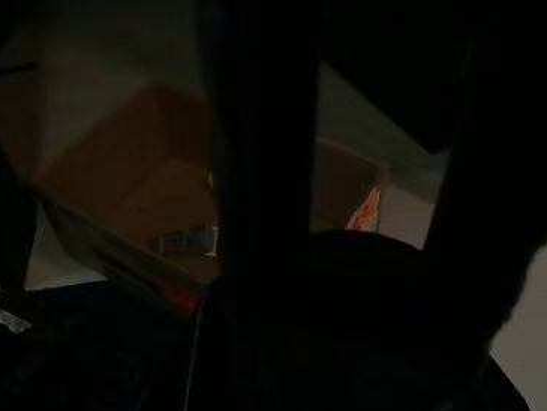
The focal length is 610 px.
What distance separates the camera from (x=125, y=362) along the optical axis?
80.1 centimetres

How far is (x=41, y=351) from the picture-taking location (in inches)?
29.89

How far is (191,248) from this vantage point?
3.196ft

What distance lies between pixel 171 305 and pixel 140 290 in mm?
64

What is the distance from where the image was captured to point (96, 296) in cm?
95.0

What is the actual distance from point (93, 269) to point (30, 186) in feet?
0.57

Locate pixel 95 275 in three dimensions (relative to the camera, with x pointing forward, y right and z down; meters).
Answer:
(0.983, -0.292, 0.112)

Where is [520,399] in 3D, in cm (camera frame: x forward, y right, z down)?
(7.8, 3.1, 2.4)

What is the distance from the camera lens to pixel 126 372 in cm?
80.2

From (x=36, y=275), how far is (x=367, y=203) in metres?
0.55

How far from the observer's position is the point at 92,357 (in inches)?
30.92

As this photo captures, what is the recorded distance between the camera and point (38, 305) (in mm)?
924

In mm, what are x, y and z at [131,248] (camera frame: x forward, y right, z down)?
(823, -196, 57)

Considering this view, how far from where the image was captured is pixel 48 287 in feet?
3.19

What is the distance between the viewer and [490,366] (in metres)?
0.08
